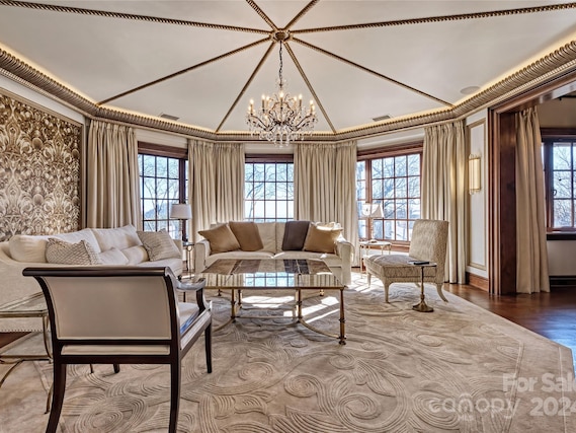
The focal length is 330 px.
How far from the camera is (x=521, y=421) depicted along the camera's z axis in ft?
5.69

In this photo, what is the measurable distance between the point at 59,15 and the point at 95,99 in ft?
6.76

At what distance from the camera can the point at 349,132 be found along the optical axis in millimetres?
6223

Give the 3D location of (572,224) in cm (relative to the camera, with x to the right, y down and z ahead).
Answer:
(425, 12, 506)

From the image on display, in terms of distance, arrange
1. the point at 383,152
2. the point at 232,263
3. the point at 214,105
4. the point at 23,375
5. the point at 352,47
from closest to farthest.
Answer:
the point at 23,375, the point at 352,47, the point at 232,263, the point at 214,105, the point at 383,152

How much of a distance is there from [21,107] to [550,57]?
18.0 ft

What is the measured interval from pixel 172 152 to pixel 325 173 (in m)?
2.84

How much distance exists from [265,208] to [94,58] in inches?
156

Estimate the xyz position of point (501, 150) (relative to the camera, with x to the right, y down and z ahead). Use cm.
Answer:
(282, -87, 446)

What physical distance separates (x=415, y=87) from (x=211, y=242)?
3461 mm

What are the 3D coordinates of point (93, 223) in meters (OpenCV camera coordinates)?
(-2.69, 0.10, 4.60)

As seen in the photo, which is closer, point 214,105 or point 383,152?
point 214,105

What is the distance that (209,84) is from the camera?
161 inches

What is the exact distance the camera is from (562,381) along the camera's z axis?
213 centimetres

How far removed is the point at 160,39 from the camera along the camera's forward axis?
3.02 metres

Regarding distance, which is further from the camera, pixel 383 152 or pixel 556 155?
pixel 383 152

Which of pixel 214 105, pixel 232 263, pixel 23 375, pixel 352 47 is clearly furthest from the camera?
pixel 214 105

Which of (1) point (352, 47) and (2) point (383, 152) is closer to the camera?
(1) point (352, 47)

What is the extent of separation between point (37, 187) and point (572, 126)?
717cm

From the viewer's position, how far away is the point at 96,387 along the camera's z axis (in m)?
2.08

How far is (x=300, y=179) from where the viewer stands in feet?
21.2

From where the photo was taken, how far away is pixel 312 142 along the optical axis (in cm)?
642

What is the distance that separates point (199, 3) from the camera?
8.22 ft
